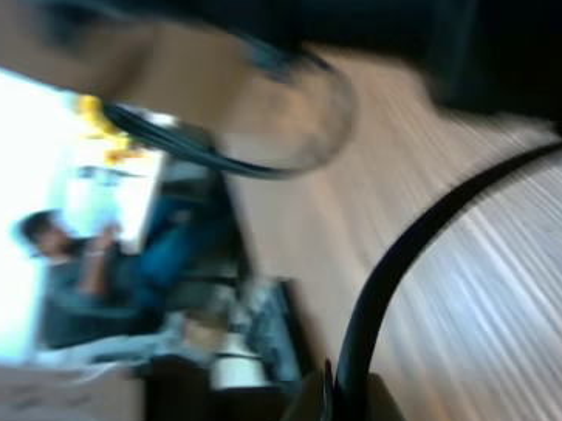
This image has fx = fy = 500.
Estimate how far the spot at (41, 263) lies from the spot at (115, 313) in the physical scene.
1.4 feet
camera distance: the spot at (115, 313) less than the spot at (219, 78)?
No
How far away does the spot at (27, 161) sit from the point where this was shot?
7.6 feet
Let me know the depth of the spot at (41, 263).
8.4 feet
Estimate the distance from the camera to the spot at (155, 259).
8.2 feet
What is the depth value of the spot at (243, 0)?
0.3 feet
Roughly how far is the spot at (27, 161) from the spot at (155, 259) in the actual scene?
2.3 feet
